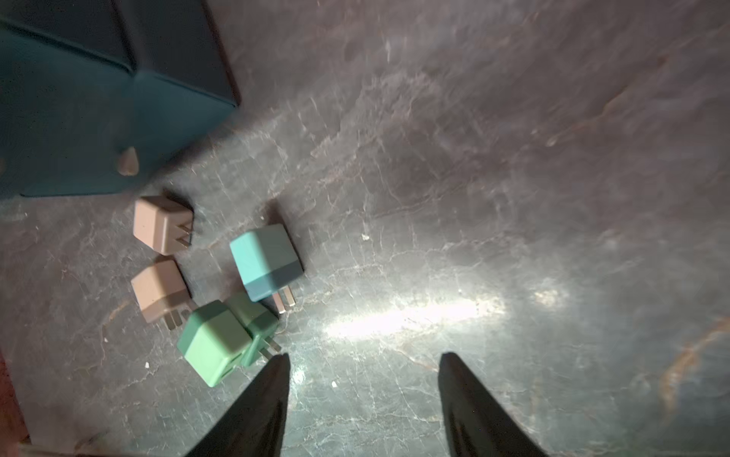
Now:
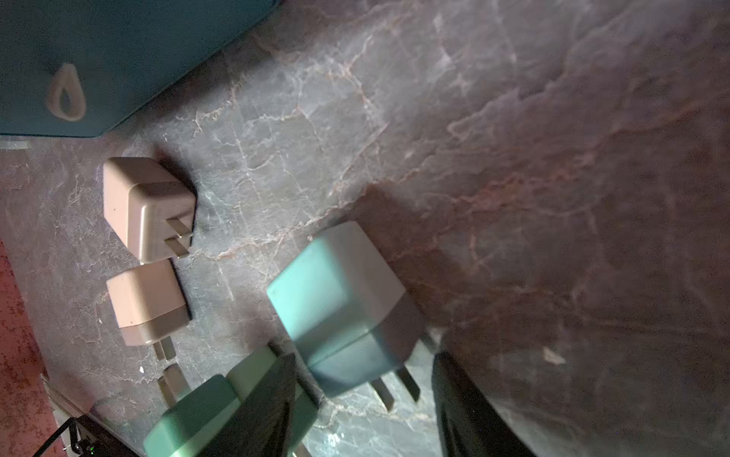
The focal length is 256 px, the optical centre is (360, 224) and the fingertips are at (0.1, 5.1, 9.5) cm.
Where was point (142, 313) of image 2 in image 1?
[160, 291]
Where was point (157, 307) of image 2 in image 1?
[170, 288]
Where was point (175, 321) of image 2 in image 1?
[181, 298]
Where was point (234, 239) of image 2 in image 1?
[219, 232]
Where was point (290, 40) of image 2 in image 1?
[241, 125]
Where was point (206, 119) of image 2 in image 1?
[198, 167]
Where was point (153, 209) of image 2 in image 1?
[170, 219]
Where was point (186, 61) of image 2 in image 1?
[187, 139]
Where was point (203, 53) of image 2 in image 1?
[197, 134]
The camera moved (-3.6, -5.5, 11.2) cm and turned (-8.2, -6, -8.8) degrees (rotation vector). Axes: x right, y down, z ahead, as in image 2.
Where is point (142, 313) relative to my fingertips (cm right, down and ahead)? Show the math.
Match in image 1: (160, 291)
Lens distortion: small
Without the rotation = (160, 291) rotated by (8.2, 6, 8.8) degrees = (199, 223)
Shift in y = 223 - 313 = -90 px
Pixels from centre = 223 - 224 = -1 px
Depth = (focal length · move down - pixels from centre · move ahead) / shift = (256 · (-5.5) - (-1) · 11.2) / (-90) = (-1408 - (-11.2)) / (-90) = -1396.8 / (-90) = 15.5 cm
Right of the camera ≈ -13.3 cm
Down from the camera ≈ 5.1 cm
From the fingertips = (right, down, depth) - fingertips = (-13.3, 5.1, 15.5) - (0.1, 5.1, 9.5) = (-13.4, 0.0, 6.0) cm
Would closing now pinch that exact spot? no
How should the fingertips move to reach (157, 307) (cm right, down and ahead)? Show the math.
Match in image 1: (170, 288)
Lens distortion: small
Without the rotation = (170, 288) rotated by (8.2, 6, 8.8) degrees = (207, 222)
Shift in y = 222 - 307 = -85 px
Pixels from centre = 222 - 224 = -2 px
Depth = (focal length · move down - pixels from centre · move ahead) / shift = (256 · (-5.5) - (-2) · 11.2) / (-85) = (-1408 - (-22.4)) / (-85) = -1385.6 / (-85) = 16.3 cm
Right of the camera ≈ -12.9 cm
Down from the camera ≈ 5.0 cm
From the fingertips = (right, down, depth) - fingertips = (-12.9, 5.0, 16.3) - (0.1, 5.1, 9.5) = (-13.0, -0.1, 6.8) cm
Would closing now pinch that exact spot? no
